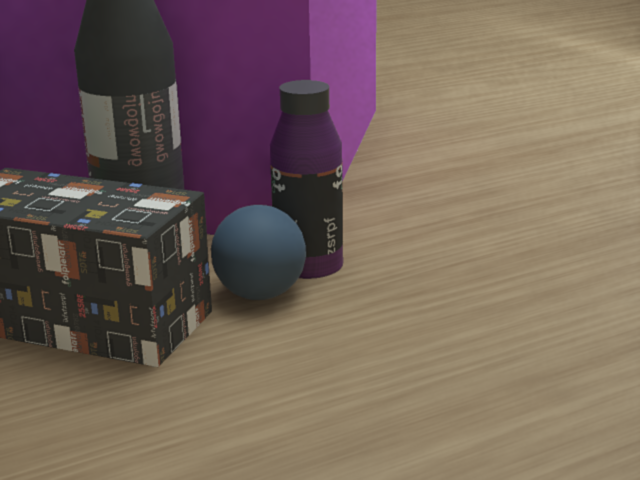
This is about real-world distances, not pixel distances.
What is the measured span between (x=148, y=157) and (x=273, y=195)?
0.080 meters

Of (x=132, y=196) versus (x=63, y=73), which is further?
(x=63, y=73)

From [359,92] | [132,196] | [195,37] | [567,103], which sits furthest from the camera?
[567,103]

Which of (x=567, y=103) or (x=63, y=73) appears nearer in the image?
(x=63, y=73)

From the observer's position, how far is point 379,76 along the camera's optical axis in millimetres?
1079

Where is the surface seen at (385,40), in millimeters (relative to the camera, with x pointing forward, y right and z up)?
(1223, 77, 235)

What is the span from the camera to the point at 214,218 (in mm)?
710

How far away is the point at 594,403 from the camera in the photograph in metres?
0.517

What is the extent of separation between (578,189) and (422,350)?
0.272m

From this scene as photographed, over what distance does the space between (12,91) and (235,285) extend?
0.736 feet

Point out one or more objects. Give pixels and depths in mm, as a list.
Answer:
- box (101, 265): 541 mm

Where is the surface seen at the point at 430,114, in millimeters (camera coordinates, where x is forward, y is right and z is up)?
(956, 102, 116)

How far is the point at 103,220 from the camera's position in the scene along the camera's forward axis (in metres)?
0.545

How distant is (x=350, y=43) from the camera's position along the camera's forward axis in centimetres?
80.2

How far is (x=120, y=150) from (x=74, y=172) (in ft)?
0.313

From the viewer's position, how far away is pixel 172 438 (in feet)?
1.628

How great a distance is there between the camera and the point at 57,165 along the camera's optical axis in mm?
716

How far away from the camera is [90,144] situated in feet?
2.108
